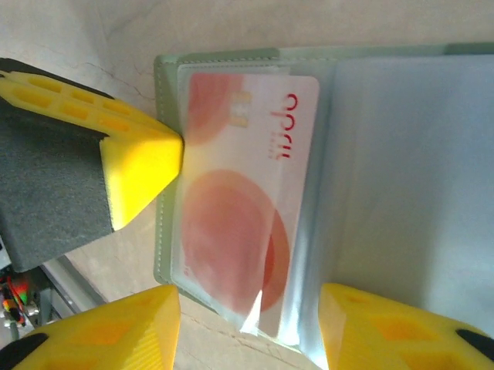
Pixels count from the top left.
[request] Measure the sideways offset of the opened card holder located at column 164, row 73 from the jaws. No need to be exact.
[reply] left: 4 cm
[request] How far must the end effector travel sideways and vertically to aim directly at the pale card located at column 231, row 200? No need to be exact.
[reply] left: 1 cm, then up: 2 cm
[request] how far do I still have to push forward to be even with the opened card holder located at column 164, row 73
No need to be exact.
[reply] 7 cm
